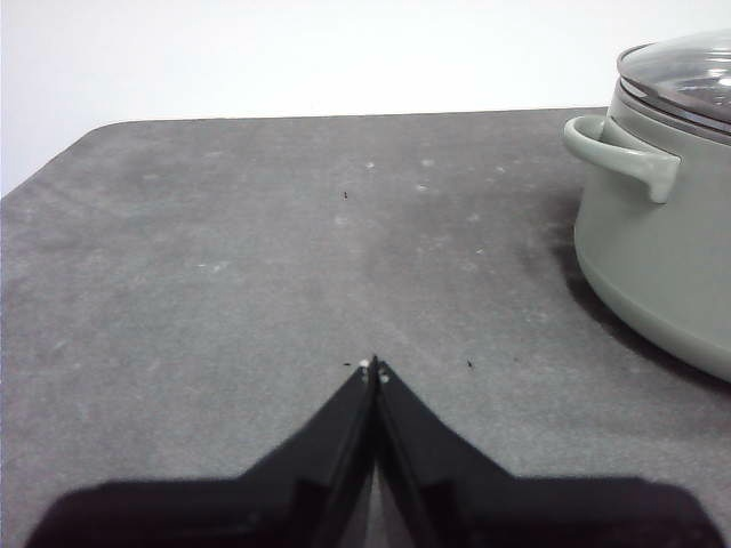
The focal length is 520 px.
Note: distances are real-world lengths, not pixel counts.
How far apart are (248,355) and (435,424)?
234 millimetres

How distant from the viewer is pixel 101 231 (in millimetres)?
452

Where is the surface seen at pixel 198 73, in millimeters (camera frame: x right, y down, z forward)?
(-236, -271, 703)

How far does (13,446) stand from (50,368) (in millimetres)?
57

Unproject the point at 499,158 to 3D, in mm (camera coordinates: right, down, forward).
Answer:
(144, -133, 593)

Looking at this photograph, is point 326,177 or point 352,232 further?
point 326,177

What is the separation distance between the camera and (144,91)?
709mm

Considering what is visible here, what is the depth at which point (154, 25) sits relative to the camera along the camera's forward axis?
670mm

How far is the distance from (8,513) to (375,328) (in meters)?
0.207

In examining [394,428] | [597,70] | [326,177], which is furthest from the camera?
[597,70]

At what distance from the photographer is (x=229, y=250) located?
0.420 m

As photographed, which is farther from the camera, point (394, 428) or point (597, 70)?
point (597, 70)

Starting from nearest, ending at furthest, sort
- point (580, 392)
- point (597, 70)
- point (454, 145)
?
point (580, 392) → point (454, 145) → point (597, 70)

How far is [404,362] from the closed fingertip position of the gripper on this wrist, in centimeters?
17.7

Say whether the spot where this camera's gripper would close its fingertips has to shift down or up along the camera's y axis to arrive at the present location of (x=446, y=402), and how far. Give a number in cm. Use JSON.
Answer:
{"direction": "down", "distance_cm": 4.2}

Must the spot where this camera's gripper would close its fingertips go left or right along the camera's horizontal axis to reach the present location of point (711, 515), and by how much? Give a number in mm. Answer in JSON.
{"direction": "right", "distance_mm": 146}

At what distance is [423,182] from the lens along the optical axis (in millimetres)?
537

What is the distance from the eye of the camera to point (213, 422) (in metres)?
0.271

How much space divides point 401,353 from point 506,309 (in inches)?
3.34

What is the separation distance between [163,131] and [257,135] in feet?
0.418

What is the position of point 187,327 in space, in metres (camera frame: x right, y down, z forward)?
(-0.121, 0.034, 0.338)

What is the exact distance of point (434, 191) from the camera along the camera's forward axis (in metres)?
0.517

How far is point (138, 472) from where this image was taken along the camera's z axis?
0.246 meters

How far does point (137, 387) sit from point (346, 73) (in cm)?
55.4

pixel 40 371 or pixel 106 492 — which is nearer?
pixel 106 492

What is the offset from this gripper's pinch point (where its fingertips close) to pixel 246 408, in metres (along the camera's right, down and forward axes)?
(-0.068, 0.045, 0.146)

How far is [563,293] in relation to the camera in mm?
365
